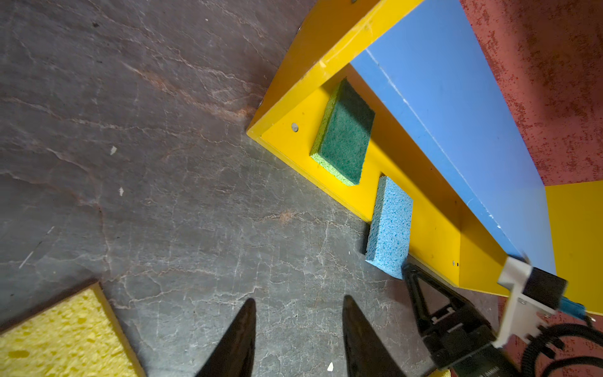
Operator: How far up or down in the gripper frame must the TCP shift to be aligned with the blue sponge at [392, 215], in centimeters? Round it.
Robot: 8 centimeters down
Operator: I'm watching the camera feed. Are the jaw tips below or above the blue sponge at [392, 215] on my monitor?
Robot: Below
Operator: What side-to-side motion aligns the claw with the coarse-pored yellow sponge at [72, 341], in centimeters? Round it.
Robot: 13 centimeters left
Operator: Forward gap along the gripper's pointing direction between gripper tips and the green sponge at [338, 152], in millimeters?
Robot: 180 millimeters
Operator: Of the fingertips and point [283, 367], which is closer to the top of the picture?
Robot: The fingertips
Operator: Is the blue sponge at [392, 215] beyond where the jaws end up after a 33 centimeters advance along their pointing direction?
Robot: No
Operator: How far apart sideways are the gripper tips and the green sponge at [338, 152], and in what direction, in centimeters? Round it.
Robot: 5 centimeters right
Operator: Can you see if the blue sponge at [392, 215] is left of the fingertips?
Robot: No
